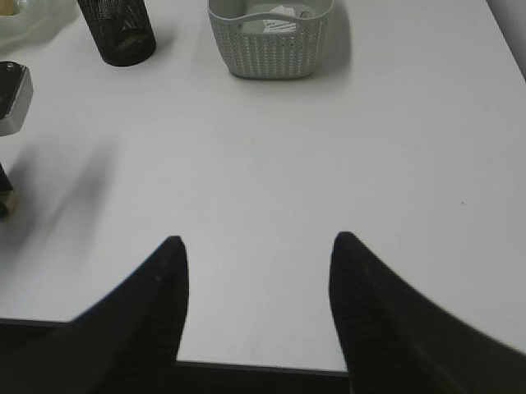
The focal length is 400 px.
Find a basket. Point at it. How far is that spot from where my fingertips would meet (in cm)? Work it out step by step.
Where the fingertips would meet: pixel (260, 266), depth ~ 12.1 cm
Basket: pixel (256, 51), depth ~ 47.9 cm
Ahead = object depth - fingertip depth = 47.9 - 12.1 = 35.8 cm
Right of the fingertips ~ -0.8 cm
Down from the fingertips ~ -18.0 cm
Total distance = sqrt(ahead**2 + right**2 + down**2) = sqrt(35.8**2 + (-0.8)**2 + (-18.0)**2) = 40.1 cm
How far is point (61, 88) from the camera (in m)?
0.531
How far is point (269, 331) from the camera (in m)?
0.333
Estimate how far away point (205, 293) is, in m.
0.355
